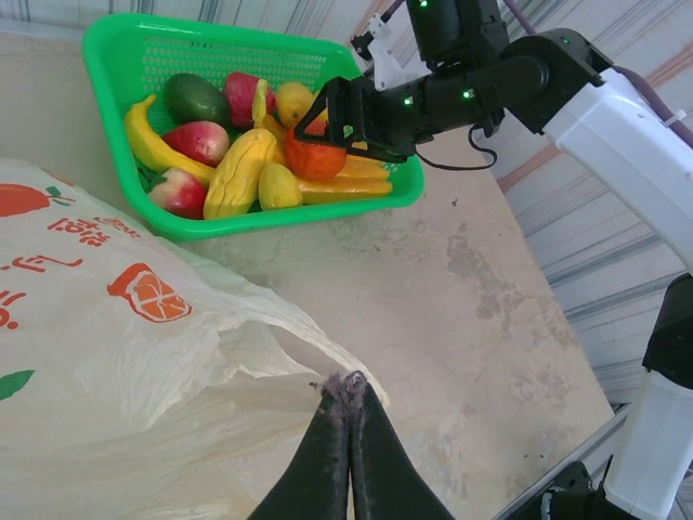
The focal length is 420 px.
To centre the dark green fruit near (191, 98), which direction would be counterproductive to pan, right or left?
right
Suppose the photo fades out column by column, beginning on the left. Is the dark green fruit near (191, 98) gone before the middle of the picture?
yes
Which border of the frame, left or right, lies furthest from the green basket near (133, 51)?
right
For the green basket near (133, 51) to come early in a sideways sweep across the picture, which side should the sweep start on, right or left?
left
